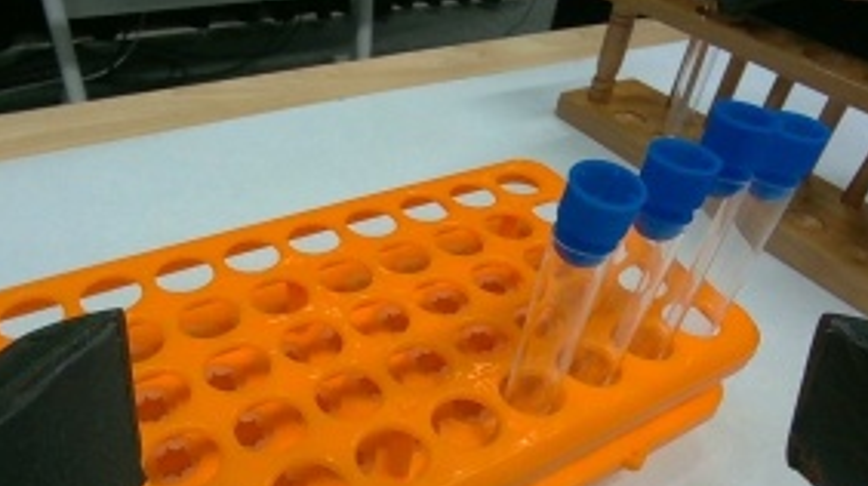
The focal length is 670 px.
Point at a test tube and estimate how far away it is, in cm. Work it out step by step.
Pixel: (601, 198)
Edge pixels: (535, 276), (597, 296)
Apparent size = sqrt((597 - 535)^2 + (296 - 276)^2) = 65 px
Actual size: about 1.5 cm
Distance from the camera = focal length * actual size / apparent size = 670 * 1.5 / 65 = 15.5 cm
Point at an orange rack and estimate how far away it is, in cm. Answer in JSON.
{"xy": [343, 459], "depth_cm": 16.2}
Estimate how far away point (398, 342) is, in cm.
19.5
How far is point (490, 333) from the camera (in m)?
0.204
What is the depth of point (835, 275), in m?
0.306
